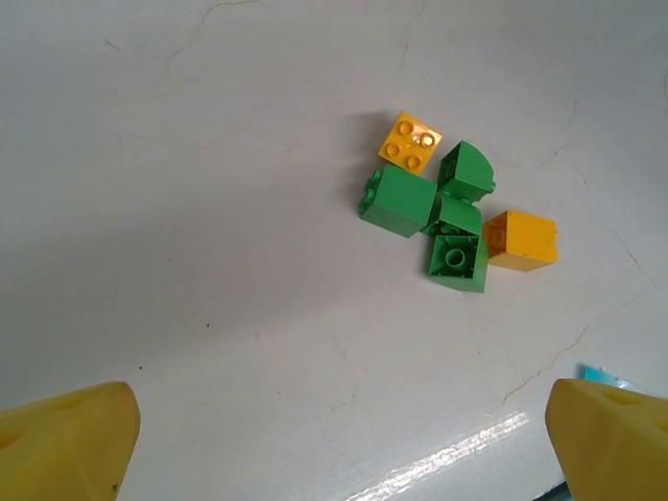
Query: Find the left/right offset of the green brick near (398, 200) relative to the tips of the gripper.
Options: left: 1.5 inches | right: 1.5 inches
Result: right: 1.5 inches
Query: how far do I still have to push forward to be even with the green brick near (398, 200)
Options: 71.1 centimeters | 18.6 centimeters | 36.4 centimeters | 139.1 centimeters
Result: 18.6 centimeters
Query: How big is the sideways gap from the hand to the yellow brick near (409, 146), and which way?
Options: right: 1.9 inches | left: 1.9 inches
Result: right: 1.9 inches
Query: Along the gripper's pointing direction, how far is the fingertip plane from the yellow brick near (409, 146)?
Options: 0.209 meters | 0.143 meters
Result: 0.209 meters
